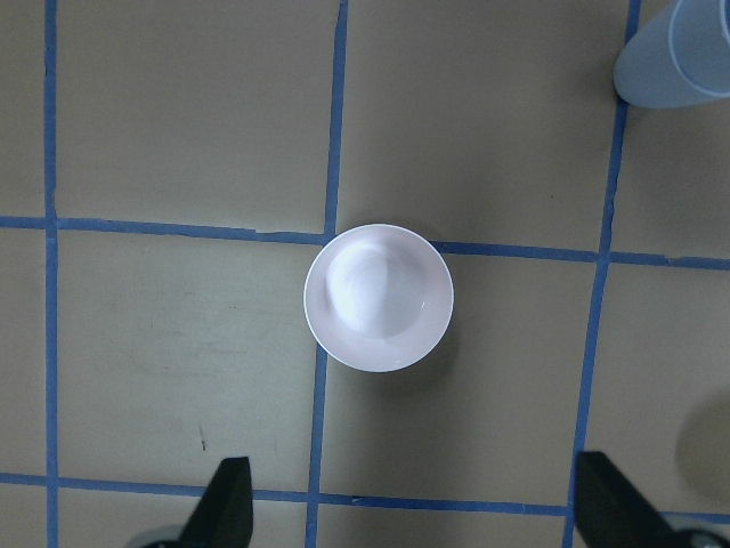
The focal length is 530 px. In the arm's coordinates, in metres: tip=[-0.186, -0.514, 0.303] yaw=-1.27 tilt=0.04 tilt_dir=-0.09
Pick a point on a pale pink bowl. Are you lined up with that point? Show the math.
Pale pink bowl: at (379, 297)
Spot straight below the gripper: (379, 315)
Offset right in the picture ~ 0.000 m
Offset up in the picture ~ 0.016 m
Picture right, in the arm's axes = (cos(yaw), sin(yaw)) = (cos(-1.27), sin(-1.27)) = (0.296, -0.955)
Picture up, in the arm's axes = (-sin(yaw), cos(yaw)) = (0.955, 0.296)
Move = offset right * picture right + offset up * picture up = 0.000 * (0.296, -0.955) + 0.016 * (0.955, 0.296) = (0.015, 0.005) m
New position = tip + move = (-0.186, -0.514) + (0.015, 0.005) = (-0.171, -0.509) m
Length of the move = sqrt(0.015**2 + 0.005**2) = 0.016 m
Lined up (within 0.02 m)? 0.016 < 0.02, so yes
